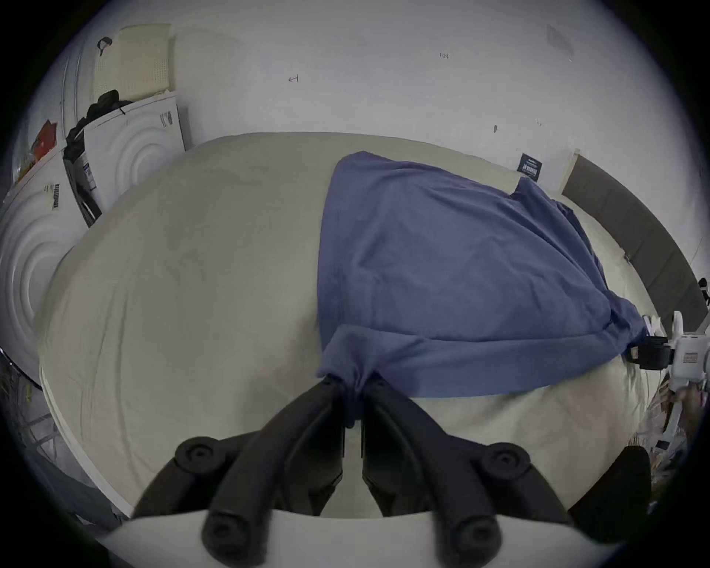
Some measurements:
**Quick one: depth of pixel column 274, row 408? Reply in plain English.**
I'd estimate 12.2 centimeters.

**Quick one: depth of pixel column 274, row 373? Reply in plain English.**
I'd estimate 13.8 centimeters.

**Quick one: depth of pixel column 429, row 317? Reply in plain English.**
I'd estimate 17.9 centimeters.

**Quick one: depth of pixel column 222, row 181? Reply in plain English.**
I'd estimate 33.8 centimeters.

